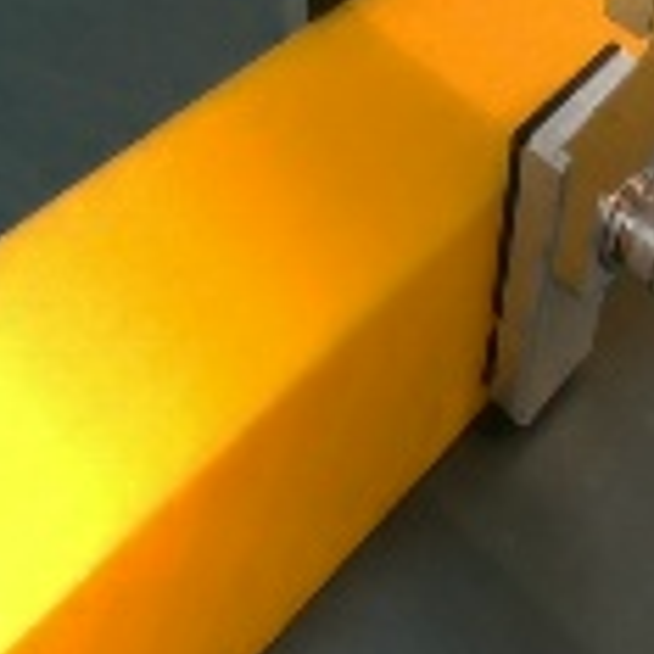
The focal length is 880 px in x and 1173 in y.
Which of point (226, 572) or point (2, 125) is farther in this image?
point (2, 125)

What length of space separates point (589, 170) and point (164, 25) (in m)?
0.131

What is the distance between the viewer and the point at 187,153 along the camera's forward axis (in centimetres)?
11.6

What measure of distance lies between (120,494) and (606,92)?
0.225 ft

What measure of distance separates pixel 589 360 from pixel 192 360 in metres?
0.078

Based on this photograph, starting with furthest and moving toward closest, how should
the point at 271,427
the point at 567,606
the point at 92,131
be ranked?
the point at 92,131 → the point at 567,606 → the point at 271,427

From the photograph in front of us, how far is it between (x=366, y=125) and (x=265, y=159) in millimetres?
14

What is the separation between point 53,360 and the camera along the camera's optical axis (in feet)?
0.323

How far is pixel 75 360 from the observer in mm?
98

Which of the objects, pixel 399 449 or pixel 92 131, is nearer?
pixel 399 449

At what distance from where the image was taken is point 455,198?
0.368 feet

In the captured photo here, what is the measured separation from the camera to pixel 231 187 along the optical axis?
0.113 metres

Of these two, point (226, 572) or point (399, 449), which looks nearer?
point (226, 572)

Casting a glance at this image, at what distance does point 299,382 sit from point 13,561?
32 mm

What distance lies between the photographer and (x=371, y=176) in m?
0.114

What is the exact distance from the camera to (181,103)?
195 mm

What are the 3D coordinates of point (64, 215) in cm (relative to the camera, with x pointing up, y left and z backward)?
(1.0, 3.2, -11.0)

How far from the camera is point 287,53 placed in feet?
0.420

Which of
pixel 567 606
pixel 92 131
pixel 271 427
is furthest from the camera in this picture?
pixel 92 131

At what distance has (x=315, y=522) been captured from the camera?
0.373ft

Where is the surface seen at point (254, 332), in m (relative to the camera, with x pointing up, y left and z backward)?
(-0.001, 0.008, -0.100)

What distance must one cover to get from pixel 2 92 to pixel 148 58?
3.2 centimetres

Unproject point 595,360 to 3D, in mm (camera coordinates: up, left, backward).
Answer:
(-4, -46, -148)
